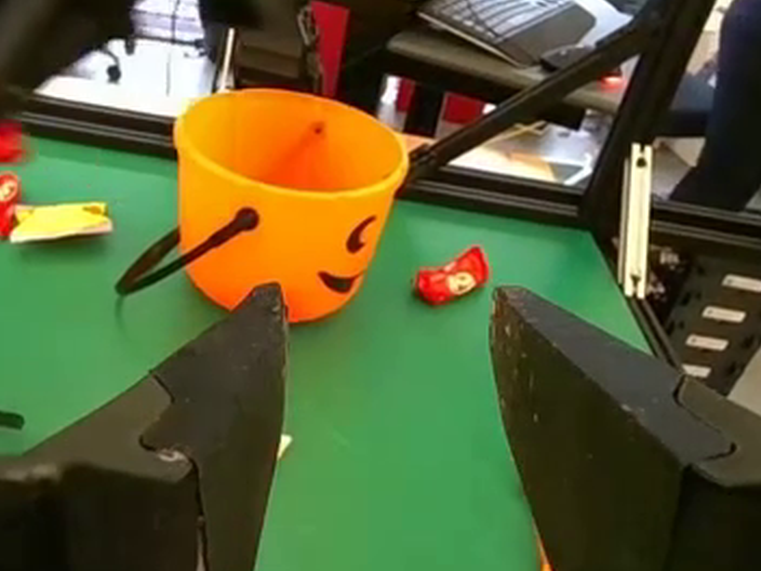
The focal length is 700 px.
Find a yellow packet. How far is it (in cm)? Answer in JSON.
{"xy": [65, 221], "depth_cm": 58.6}
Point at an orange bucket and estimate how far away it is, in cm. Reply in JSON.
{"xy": [290, 161], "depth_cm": 62.7}
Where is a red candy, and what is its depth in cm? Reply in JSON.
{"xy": [444, 282], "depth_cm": 59.5}
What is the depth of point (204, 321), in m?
0.53
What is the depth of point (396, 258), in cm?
64.9
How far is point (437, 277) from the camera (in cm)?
59.5
